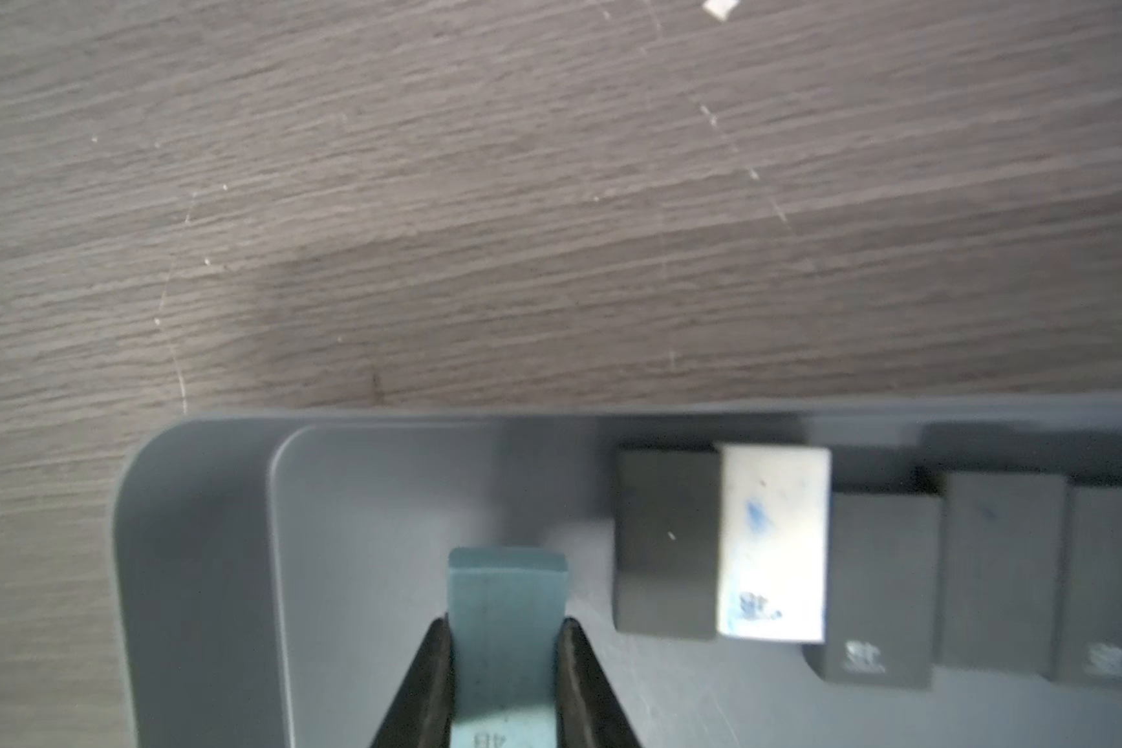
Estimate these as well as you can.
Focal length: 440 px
the dark grey eraser @ 668,480 to the white eraser @ 776,480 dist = 2.5 centimetres
the white eraser @ 776,480 tip-to-tip length = 4.6 centimetres
required jaw opening for the white eraser @ 776,480 = 2.5 centimetres
